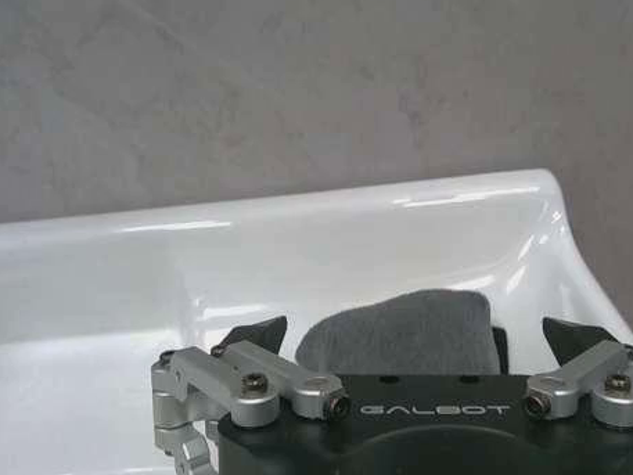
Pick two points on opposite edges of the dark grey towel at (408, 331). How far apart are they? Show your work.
Real size: about 8.9 cm
Opposite edges: (309, 331), (491, 331)
Apparent size = 491 - 309 = 182 px
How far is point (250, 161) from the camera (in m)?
0.31
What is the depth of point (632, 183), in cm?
34.4
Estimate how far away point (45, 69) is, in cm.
27.6
